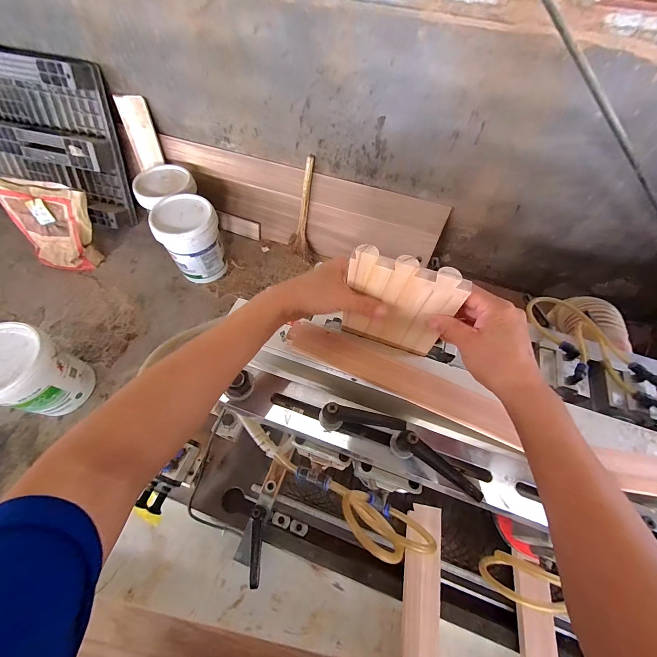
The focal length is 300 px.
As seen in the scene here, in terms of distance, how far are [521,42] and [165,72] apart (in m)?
1.498

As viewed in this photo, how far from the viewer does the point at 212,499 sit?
482 millimetres

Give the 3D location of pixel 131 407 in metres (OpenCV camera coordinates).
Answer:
(-0.157, 0.063, 0.239)

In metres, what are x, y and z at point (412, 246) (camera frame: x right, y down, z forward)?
(0.478, -0.468, 1.706)

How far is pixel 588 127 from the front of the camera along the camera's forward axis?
1.056 metres

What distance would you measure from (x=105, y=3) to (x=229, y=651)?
2181 millimetres

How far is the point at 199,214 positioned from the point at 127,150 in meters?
0.706

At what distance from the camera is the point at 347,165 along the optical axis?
1465mm

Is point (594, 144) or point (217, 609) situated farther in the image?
point (594, 144)

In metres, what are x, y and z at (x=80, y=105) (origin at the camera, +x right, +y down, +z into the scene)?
(-1.263, -1.135, 1.526)

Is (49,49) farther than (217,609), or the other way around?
(49,49)

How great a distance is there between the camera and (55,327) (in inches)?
57.92

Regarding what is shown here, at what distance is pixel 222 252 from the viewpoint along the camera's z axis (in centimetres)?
162.7

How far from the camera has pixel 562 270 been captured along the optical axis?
1.505 meters

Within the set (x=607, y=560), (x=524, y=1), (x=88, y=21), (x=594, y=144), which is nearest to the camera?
(x=607, y=560)

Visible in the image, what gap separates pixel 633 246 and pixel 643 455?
5.107 ft

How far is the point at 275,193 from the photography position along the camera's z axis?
5.820 feet

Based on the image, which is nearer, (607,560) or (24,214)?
(607,560)

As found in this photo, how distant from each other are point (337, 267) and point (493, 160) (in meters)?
1.306

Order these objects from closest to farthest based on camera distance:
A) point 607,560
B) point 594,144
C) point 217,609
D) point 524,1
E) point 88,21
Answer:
point 607,560
point 217,609
point 524,1
point 594,144
point 88,21

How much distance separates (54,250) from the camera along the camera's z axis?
1.547 meters

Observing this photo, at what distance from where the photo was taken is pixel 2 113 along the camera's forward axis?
1.608 meters

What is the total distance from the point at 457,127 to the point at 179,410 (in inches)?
56.04
